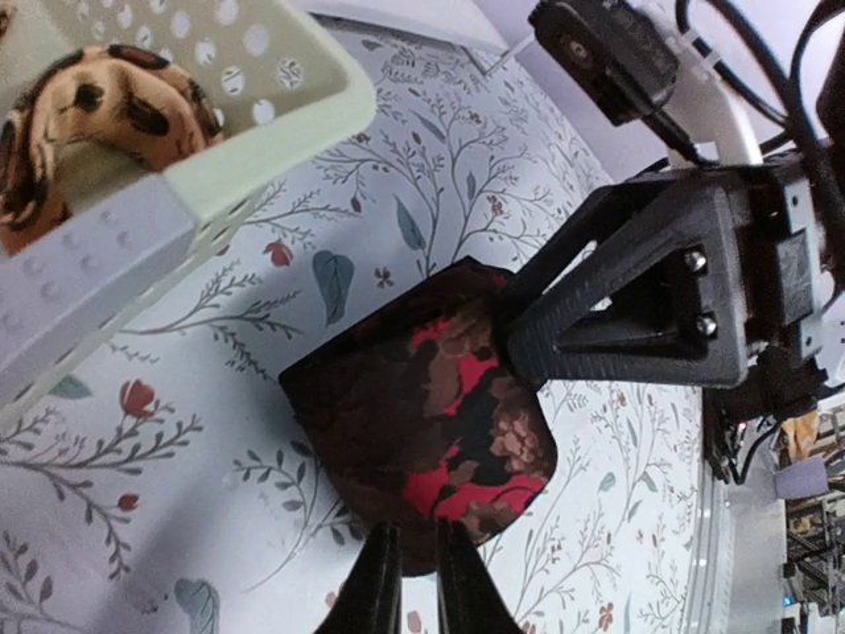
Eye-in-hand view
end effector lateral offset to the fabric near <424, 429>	0.1cm right
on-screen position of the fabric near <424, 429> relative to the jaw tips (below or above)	above
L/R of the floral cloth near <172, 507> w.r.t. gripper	left
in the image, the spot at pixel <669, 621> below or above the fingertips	below
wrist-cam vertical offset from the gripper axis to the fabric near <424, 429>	0.6cm up
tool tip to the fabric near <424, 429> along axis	3.2cm
